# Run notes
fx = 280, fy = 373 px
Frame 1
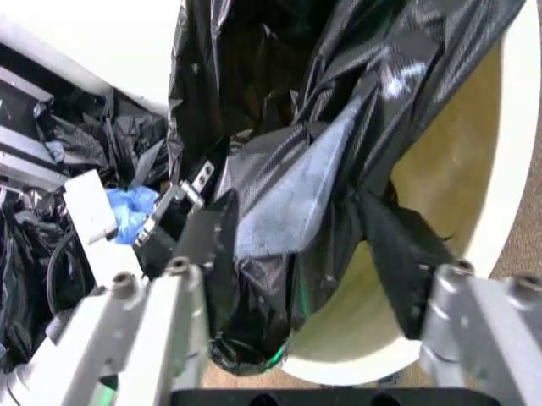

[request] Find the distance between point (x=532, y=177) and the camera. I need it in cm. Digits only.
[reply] 40.3
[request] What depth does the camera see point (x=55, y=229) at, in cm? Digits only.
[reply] 82.1
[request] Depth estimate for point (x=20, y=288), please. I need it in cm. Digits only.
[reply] 75.1
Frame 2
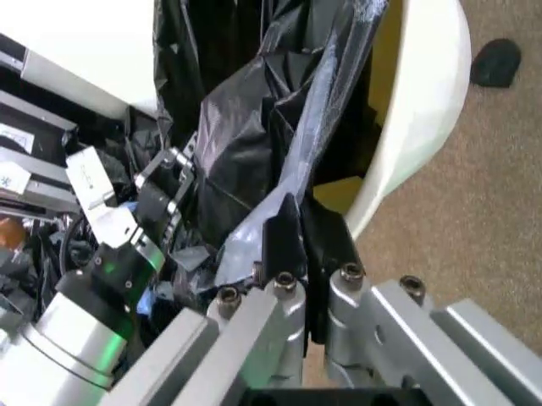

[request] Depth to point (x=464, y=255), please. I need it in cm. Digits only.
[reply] 41.8
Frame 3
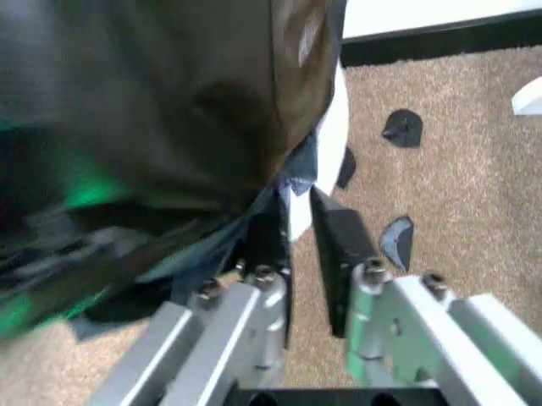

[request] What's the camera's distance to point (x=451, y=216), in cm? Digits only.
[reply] 41.9
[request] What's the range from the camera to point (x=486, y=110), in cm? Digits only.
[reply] 46.1
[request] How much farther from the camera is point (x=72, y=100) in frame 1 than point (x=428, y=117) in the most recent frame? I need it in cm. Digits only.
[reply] 56.3
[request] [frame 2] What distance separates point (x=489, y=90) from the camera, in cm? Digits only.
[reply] 43.4
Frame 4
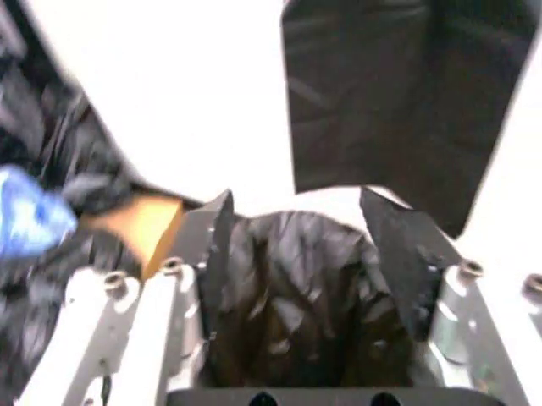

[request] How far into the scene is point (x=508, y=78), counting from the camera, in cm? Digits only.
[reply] 30.0
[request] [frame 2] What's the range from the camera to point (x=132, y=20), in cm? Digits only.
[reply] 60.4
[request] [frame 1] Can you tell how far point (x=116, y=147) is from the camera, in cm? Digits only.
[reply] 78.4
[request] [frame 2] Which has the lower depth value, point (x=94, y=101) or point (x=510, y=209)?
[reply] point (x=510, y=209)
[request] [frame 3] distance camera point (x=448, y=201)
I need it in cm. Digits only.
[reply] 42.8
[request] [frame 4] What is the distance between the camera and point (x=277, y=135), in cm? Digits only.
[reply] 57.4
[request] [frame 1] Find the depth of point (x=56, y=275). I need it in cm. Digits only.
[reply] 73.7
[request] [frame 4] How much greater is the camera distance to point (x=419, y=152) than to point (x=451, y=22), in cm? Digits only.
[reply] 10.6
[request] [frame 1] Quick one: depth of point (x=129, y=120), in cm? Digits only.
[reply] 79.4
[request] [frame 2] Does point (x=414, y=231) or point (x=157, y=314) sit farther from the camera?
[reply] point (x=157, y=314)
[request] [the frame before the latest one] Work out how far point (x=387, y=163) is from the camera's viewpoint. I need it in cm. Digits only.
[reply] 47.3
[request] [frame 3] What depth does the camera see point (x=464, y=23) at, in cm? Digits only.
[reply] 47.0
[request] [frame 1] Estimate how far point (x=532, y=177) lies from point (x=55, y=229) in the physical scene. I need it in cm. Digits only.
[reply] 111.9
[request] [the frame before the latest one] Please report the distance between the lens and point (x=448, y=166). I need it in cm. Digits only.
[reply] 44.6
